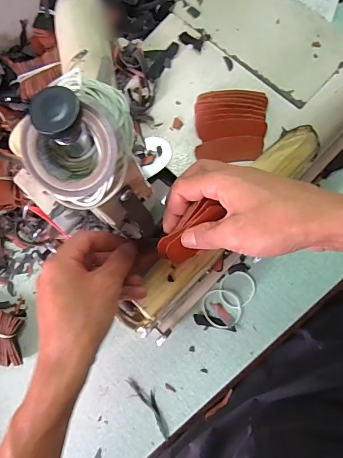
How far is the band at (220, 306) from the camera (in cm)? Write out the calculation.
Endpoints: (201, 305), (245, 305)
Real size ~ 5.9 cm
Size in pixels = 245 - 201 = 44 px
Focal length ~ 370 px
Distance from the camera = focal length * real size / size in pixels = 370 * 5.9 / 44 = 49.6 cm
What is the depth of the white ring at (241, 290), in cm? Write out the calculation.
Endpoints: (219, 288), (256, 288)
Real size ~ 4.9 cm
Size in pixels = 256 - 219 = 37 px
Distance from the camera = focal length * real size / size in pixels = 370 * 4.9 / 37 = 49.0 cm
